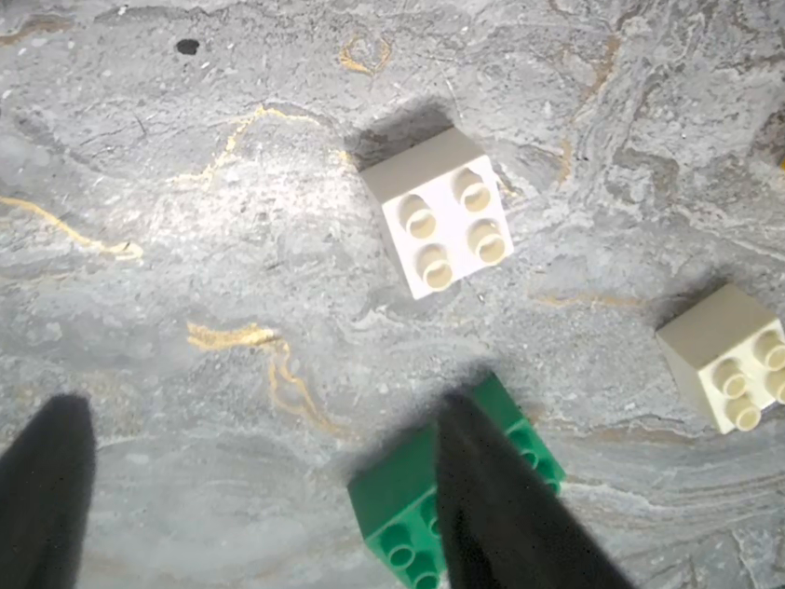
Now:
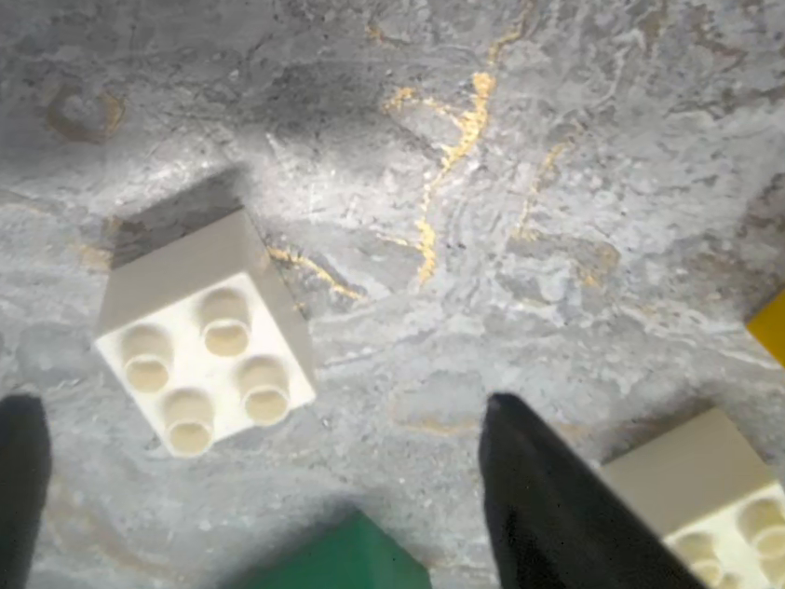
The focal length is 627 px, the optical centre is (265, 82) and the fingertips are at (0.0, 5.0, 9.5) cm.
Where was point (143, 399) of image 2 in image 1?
[408, 251]
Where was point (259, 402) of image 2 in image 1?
[487, 249]
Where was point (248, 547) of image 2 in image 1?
[410, 408]
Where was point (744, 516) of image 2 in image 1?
[757, 344]
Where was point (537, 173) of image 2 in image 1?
[636, 107]
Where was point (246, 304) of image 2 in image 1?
[483, 179]
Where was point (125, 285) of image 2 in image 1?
[382, 176]
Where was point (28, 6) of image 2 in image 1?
out of view
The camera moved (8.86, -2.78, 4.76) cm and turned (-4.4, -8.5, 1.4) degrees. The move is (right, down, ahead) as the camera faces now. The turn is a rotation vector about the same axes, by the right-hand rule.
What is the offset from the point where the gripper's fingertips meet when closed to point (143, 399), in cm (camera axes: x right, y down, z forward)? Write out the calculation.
In image 1: (408, 251)
Lens distortion: small
Without the rotation = (408, 251) rotated by (4.4, 8.5, -1.4) degrees = (510, 202)
Parallax in x = 510 - 143 = 367 px
Pixels from centre = 510 - 265 = 245 px
Depth = (focal length * move right - pixels from centre * move ahead) / parallax = (627 * 8.86 - 245 * 4.76) / 367 = (5555.22 - 1166.2) / 367 = 4389.02 / 367 = 12.0 cm
Right of the camera ≈ -2.3 cm
Down from the camera ≈ 5.7 cm
Offset = (right, down, depth) - fingertips = (-2.3, 5.7, 12.0) - (0.0, 5.0, 9.5) = (-2.3, 0.7, 2.5) cm
Is that point where the fingertips would close? no
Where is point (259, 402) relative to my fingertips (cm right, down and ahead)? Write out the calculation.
In image 1: (487, 249)
Lens distortion: small
Without the rotation = (487, 249) rotated by (4.4, 8.5, -1.4) degrees = (597, 201)
Parallax in x = 597 - 259 = 338 px
Pixels from centre = 597 - 265 = 332 px
Depth = (focal length * move right - pixels from centre * move ahead) / parallax = (627 * 8.86 - 332 * 4.76) / 338 = (5555.22 - 1580.32) / 338 = 3974.9 / 338 = 11.8 cm
Right of the camera ≈ -0.1 cm
Down from the camera ≈ 5.7 cm
Offset = (right, down, depth) - fingertips = (-0.1, 5.7, 11.8) - (0.0, 5.0, 9.5) = (-0.1, 0.7, 2.3) cm
Is that point where the fingertips would close? no
